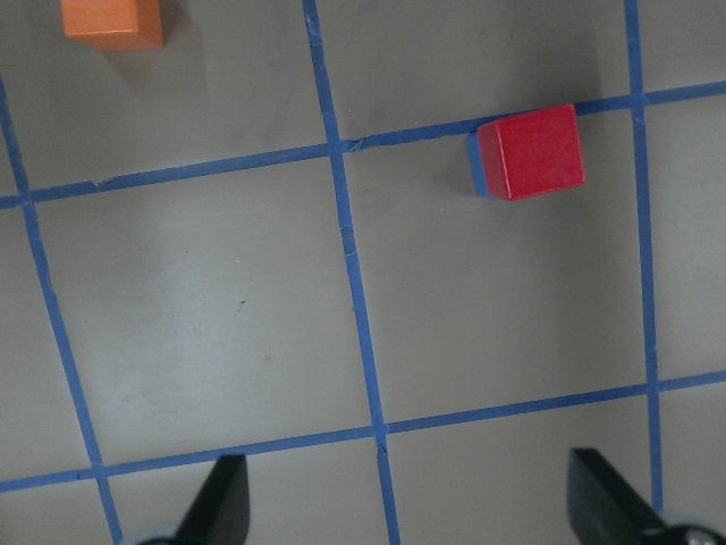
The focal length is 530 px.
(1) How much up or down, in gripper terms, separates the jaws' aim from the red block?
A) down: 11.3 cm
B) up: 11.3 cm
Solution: B
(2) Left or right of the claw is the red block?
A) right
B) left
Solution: A
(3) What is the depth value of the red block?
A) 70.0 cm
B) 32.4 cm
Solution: B
